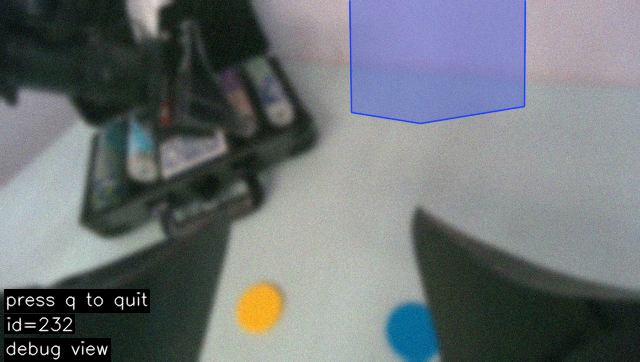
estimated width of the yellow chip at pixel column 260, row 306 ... 0.051 m.
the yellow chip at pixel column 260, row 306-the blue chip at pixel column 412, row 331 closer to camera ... The blue chip.
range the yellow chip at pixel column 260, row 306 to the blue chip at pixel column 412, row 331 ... 0.157 m.
